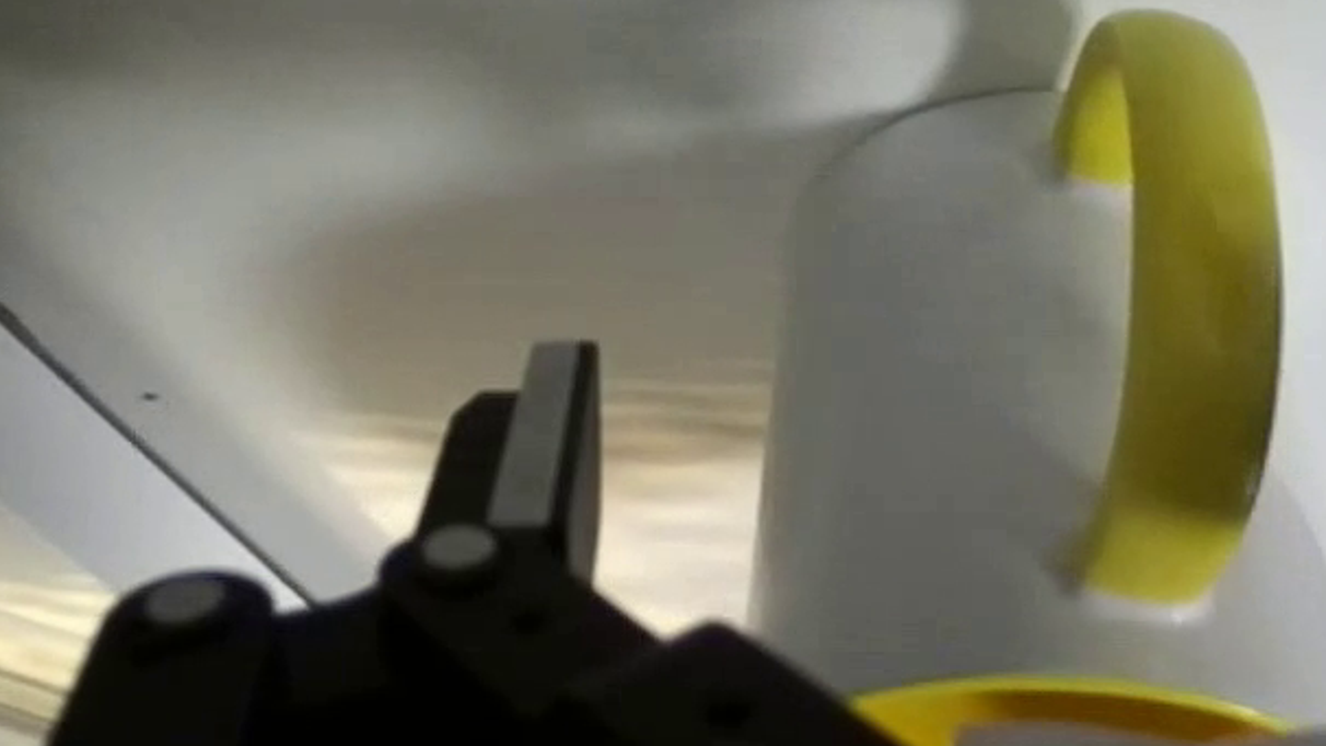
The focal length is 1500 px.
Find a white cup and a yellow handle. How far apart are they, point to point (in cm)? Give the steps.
White cup: pixel (1033, 528), depth ~ 17.0 cm
Yellow handle: pixel (1158, 119), depth ~ 16.9 cm
Gap in the image plane ~ 4.8 cm
Depth gap = 17.0 - 16.9 = 0.1 cm
Total distance = sqrt(gap in the image plane**2 + depth gap**2) = sqrt(4.8**2 + 0.1**2) = 4.8 cm
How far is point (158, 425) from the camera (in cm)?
32.1
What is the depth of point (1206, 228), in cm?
15.9
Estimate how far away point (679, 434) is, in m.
0.301
